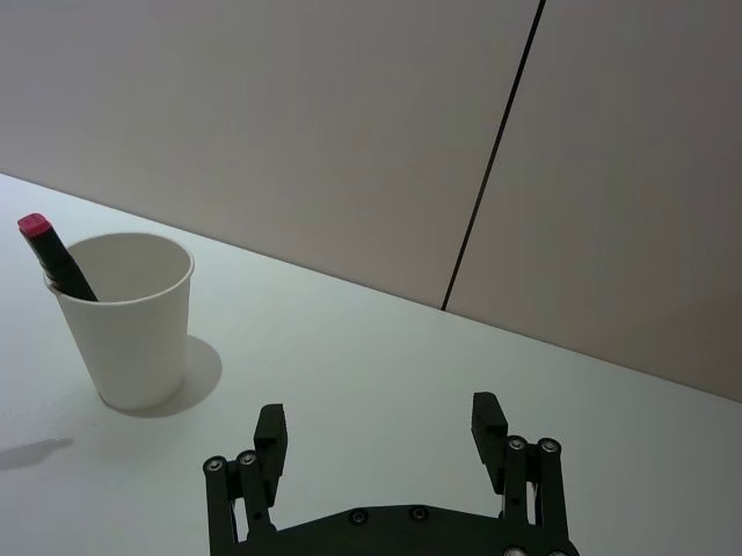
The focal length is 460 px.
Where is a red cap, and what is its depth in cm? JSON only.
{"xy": [31, 225], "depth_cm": 24.2}
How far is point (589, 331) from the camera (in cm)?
47.2
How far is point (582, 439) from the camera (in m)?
0.402
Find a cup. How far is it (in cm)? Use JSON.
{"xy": [130, 335], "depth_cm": 28.8}
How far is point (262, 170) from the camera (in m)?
0.490
